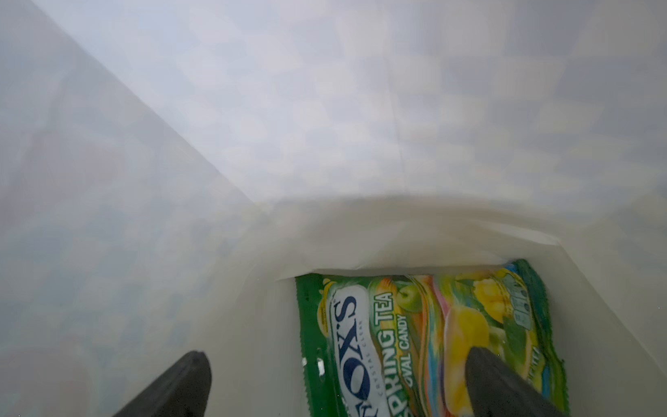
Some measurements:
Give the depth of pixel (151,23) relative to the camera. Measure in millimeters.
61 mm
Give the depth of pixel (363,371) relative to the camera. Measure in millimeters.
153 mm
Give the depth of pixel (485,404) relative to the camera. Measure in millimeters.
83 mm
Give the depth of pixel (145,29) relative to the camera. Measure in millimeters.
62 mm
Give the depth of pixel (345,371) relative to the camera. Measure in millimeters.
158 mm
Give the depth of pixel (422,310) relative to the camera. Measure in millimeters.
161 mm
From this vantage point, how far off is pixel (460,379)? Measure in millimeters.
142 mm
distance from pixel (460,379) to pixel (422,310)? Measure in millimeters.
36 mm
